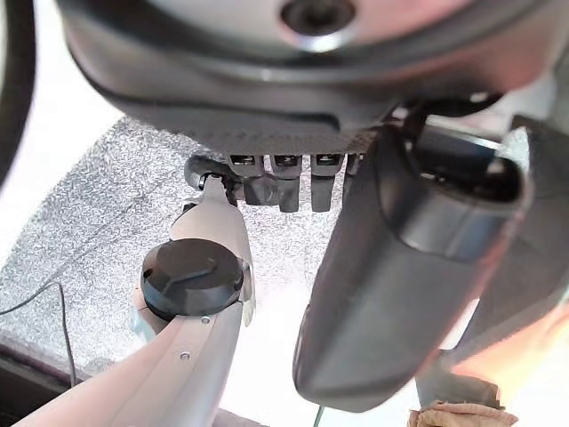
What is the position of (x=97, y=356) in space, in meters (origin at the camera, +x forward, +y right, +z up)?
(0.829, -0.619, -0.398)

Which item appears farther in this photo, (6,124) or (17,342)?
(17,342)

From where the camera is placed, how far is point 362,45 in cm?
4.7

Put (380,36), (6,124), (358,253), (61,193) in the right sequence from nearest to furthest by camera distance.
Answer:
(380,36)
(358,253)
(6,124)
(61,193)

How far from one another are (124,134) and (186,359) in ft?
1.74

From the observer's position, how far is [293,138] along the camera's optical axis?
0.248ft

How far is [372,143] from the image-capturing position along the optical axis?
67 mm

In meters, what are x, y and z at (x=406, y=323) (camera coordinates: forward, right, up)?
(0.067, 0.027, -0.024)

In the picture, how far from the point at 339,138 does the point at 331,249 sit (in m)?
0.03

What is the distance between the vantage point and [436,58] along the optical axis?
46mm

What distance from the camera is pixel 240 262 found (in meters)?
0.27

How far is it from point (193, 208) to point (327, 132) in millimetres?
316

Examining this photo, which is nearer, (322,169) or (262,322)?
(322,169)

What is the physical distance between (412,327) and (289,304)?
708 mm

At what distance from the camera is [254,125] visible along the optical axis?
6.8cm

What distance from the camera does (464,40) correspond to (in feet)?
0.14

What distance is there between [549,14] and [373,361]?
0.273 ft

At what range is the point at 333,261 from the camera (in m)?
0.08

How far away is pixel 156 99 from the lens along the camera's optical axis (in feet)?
0.18

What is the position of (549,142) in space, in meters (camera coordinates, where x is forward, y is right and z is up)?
(0.179, 0.166, 0.055)

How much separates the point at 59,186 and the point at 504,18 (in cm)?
78.1

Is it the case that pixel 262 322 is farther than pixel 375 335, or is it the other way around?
pixel 262 322

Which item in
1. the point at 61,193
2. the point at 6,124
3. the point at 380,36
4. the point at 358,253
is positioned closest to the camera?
the point at 380,36
